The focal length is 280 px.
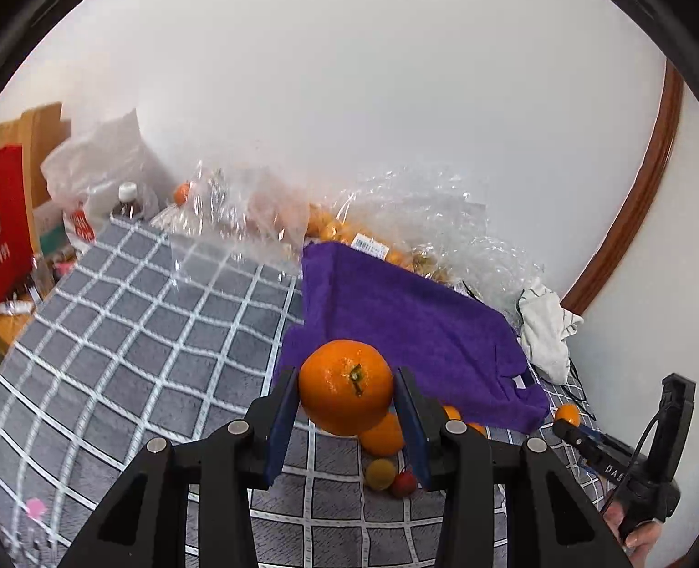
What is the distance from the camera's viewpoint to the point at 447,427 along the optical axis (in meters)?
0.07

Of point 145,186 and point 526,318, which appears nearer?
point 145,186

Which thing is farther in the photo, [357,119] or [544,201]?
[544,201]

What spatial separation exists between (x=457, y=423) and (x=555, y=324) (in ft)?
1.65

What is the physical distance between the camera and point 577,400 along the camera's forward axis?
1.345 ft

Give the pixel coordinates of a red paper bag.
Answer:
(4, 224)

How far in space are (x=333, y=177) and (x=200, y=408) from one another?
42.6cm

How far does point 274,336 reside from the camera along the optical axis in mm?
258

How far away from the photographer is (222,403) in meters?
0.18

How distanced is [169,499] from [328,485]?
154mm

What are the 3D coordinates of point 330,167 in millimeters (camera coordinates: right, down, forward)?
(-34, -209, 472)

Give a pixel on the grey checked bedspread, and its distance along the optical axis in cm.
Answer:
(136,333), 18.9 cm

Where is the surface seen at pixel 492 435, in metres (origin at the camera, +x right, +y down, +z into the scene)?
(0.170, 0.176, 0.264)

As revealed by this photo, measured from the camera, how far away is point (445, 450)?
68mm

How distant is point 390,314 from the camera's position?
0.37 meters

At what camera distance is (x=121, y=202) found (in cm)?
29.5

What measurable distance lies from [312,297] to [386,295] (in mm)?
139

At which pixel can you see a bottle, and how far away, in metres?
[127,201], 0.298 metres

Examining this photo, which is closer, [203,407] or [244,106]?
[203,407]

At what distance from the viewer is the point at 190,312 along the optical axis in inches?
9.29
